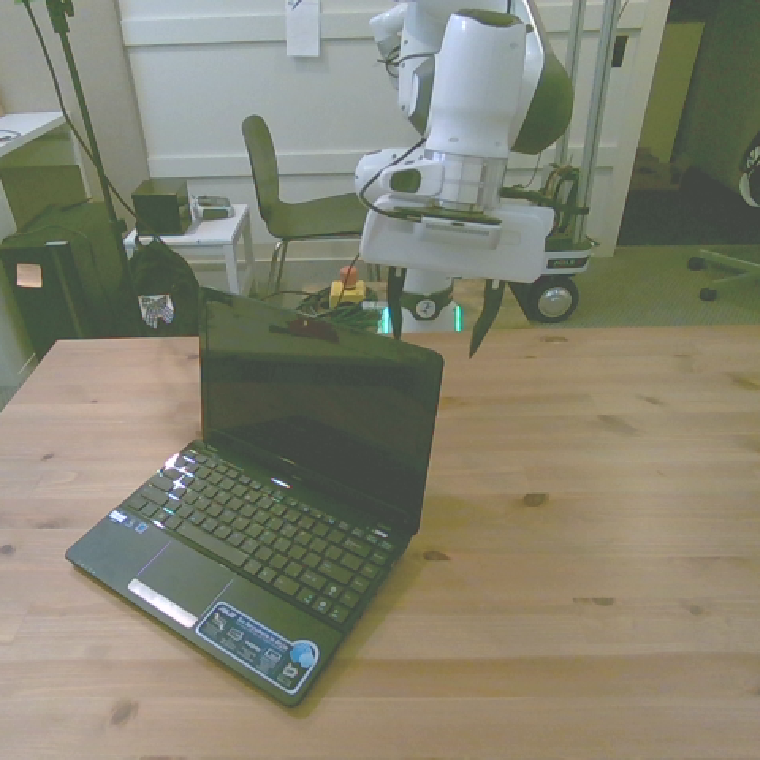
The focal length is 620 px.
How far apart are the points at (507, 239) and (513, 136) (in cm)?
12.6
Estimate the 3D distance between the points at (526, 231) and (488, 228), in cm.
3.9
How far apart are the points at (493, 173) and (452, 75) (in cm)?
10.0
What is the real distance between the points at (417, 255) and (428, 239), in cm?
2.1
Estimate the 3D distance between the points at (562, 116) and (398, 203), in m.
0.212
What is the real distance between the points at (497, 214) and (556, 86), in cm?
15.6
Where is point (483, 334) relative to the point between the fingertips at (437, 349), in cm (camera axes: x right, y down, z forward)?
4.8, -1.5, -2.6
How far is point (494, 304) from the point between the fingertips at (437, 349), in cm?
8.5
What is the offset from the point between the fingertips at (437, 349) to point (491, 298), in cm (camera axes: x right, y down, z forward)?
5.3, -5.5, -4.4
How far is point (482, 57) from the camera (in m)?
0.572
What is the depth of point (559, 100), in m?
0.663
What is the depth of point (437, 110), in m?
0.615
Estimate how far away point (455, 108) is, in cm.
59.6
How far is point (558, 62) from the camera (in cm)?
67.7
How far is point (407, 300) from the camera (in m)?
0.706
